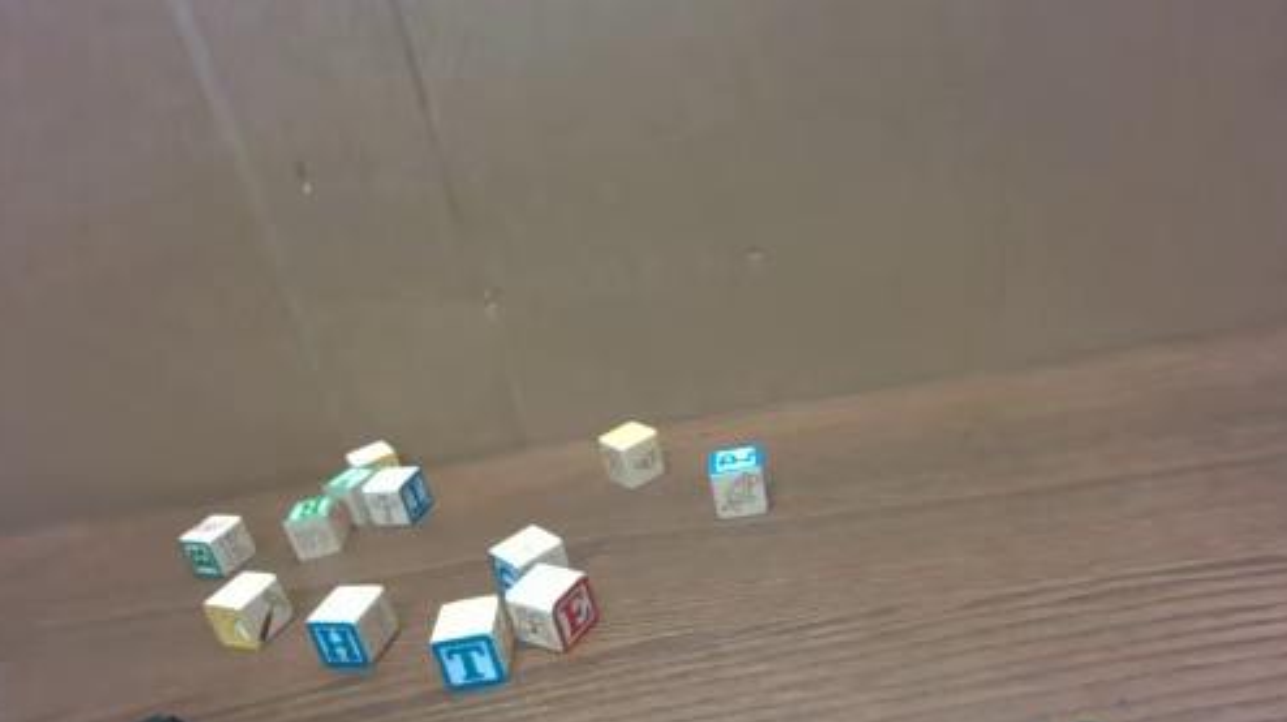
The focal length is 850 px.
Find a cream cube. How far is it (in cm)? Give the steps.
Location: (631, 452)
Edge pixels: (622, 424), (642, 484)
Apparent size = sqrt((642 - 622)^2 + (484 - 424)^2) = 63 px
Actual size ≈ 4.1 cm
Depth = focal length * actual size / apparent size = 850 * 4.1 / 63 = 55.3 cm
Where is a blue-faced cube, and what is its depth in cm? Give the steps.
Location: (353, 621)
Edge pixels: (308, 625), (397, 625)
Apparent size = 397 - 308 = 89 px
Actual size ≈ 4.4 cm
Depth = focal length * actual size / apparent size = 850 * 4.4 / 89 = 42.0 cm
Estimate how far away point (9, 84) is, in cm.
56.7
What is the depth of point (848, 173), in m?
0.553
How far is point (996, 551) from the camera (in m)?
0.418
